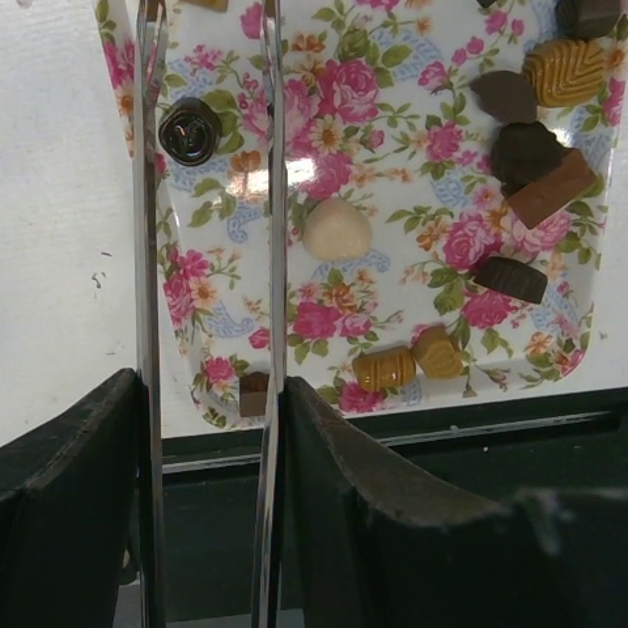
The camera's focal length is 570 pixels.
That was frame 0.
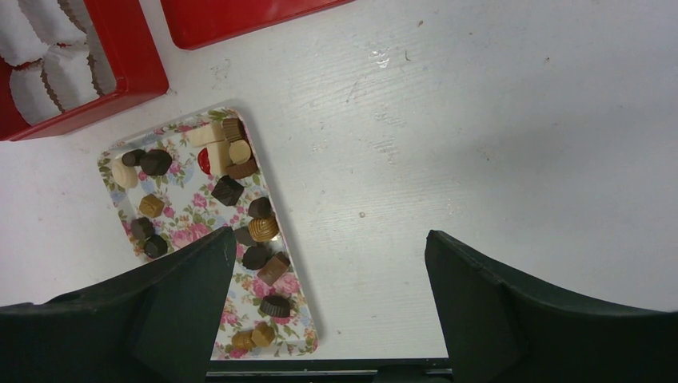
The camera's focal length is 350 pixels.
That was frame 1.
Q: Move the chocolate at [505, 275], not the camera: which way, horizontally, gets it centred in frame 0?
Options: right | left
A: left
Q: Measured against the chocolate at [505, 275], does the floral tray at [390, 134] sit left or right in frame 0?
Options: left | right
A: left
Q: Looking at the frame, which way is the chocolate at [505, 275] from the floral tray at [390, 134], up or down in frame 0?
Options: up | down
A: down
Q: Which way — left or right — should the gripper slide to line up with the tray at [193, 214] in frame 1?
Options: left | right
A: left
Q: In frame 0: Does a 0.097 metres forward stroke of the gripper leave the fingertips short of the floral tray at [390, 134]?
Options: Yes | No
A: Yes
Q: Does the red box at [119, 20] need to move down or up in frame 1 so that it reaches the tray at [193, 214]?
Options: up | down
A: down
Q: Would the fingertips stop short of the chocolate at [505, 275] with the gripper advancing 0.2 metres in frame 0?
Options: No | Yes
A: No
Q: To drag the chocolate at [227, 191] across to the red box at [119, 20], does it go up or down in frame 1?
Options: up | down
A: up
